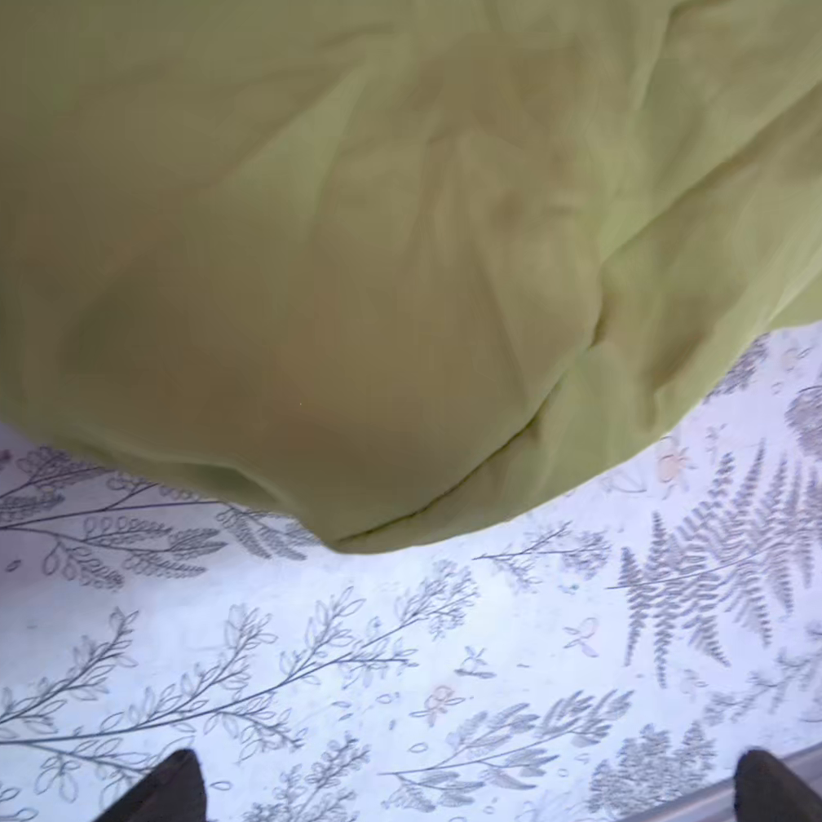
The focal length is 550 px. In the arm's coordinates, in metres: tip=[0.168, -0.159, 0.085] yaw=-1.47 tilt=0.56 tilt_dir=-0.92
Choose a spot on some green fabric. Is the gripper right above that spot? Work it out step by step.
Green fabric: pixel (342, 236)
Where the gripper would land: (341, 604)
Gap right in the picture ≈ -0.011 m
Gap up in the picture ≈ 0.086 m
Picture right, in the arm's axes = (cos(yaw), sin(yaw)) = (cos(-1.47), sin(-1.47)) = (0.101, -0.995)
Picture up, in the arm's axes = (-sin(yaw), cos(yaw)) = (0.995, 0.101)
Move = gap right × picture right + gap up × picture up = -0.011 × (0.101, -0.995) + 0.086 × (0.995, 0.101) = (0.084, 0.020) m
New position = tip + move = (0.168, -0.159) + (0.084, 0.020) = (0.252, -0.139) m
Length of the move = √(0.084² + 0.020²) = 0.086 m
Lined up (within 0.02 m)? 0.086 ≥ 0.02, so no
